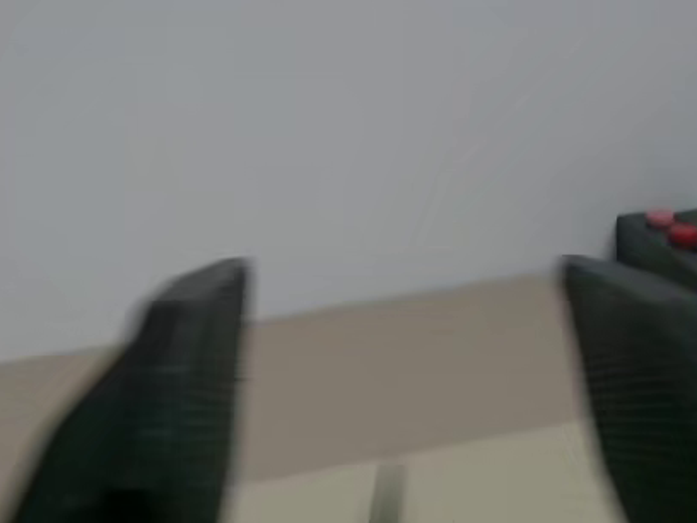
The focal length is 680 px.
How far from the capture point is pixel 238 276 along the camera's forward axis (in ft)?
0.313

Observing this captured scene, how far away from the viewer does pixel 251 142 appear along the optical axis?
469mm

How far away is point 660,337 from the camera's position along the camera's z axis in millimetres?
76

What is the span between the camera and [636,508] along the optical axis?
0.269 ft

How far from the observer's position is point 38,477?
0.220 feet

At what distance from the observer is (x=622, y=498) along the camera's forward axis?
3.38 inches

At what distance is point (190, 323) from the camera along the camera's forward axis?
78 millimetres

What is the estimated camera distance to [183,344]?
0.075 meters
